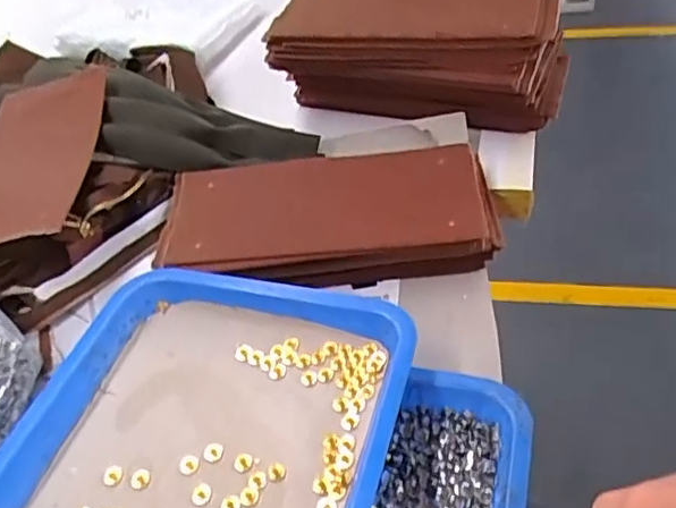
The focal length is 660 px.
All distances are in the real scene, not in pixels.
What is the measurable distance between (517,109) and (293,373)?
32.3cm

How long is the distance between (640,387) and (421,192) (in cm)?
116.4

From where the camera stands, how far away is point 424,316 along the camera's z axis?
1.725 ft

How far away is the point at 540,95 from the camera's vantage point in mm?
584

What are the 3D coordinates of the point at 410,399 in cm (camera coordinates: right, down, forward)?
(4.9, 9.8, 44.2)

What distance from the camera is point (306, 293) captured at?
0.462 meters

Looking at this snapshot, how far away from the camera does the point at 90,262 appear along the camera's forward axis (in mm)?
561

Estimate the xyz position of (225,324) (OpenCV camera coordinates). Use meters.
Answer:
(-0.081, 0.051, 0.478)

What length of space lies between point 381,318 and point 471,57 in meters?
0.266

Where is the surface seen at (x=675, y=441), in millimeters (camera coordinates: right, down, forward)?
(787, 438, 1497)

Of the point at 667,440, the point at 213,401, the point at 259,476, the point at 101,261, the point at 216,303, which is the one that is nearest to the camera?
the point at 259,476

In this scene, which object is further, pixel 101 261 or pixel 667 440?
pixel 667 440

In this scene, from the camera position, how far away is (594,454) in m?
1.554

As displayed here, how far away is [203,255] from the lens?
1.719 feet

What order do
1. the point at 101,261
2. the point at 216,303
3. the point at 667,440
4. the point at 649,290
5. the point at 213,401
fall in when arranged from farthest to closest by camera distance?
1. the point at 667,440
2. the point at 649,290
3. the point at 101,261
4. the point at 216,303
5. the point at 213,401

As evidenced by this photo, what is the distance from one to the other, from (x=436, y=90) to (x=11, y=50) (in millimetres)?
527

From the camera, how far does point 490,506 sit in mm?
388

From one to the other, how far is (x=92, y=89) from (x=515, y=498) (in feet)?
1.742

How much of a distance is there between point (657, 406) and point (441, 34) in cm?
120.8

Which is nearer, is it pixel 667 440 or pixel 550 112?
pixel 550 112

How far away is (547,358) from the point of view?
4.825 ft

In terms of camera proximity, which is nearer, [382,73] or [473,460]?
[473,460]

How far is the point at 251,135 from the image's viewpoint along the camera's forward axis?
2.037 ft
